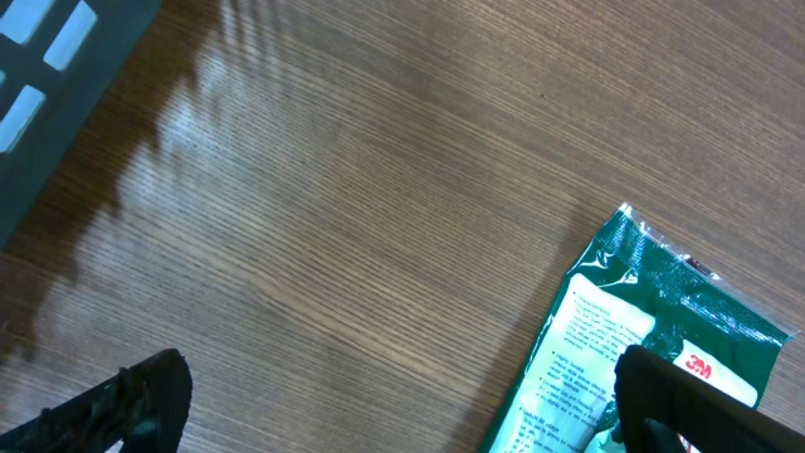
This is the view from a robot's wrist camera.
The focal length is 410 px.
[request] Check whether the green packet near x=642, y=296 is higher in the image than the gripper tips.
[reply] Yes.
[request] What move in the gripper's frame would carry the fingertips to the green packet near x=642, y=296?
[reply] Right: 13.4 cm, then down: 6.3 cm, then forward: 11.8 cm.
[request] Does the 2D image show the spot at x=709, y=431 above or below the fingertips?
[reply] Below.
